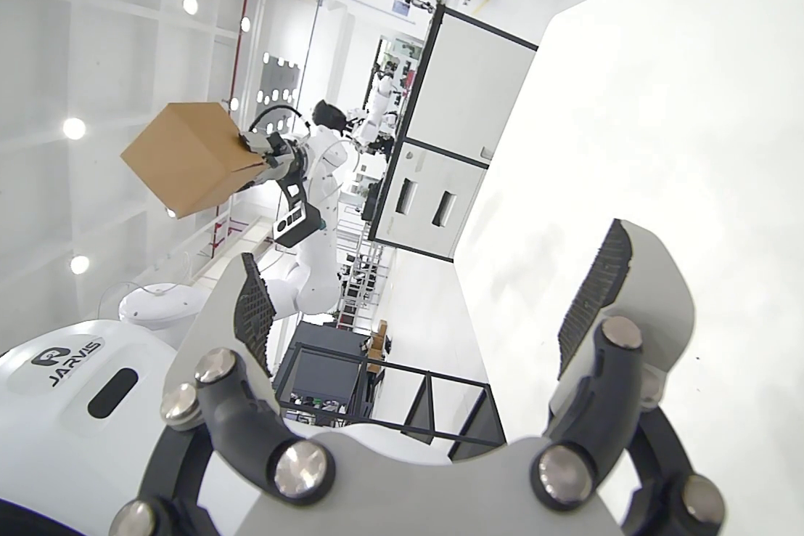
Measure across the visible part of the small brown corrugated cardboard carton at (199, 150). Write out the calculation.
Real size ≈ 10.5 cm
Endpoints: (153, 192), (232, 122)
Apparent size = √((232 - 153)² + (192 - 122)²) = 106 px
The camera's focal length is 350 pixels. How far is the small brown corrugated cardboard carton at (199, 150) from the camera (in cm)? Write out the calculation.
Distance from the camera = focal length × real size / apparent size = 350 × 10.5 / 106 = 34.7 cm
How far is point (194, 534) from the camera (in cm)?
6.2
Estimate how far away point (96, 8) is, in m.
3.488
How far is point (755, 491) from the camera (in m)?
0.175
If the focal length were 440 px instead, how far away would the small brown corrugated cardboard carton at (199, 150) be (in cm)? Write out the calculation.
Distance from the camera = focal length × real size / apparent size = 440 × 10.5 / 106 = 43.6 cm
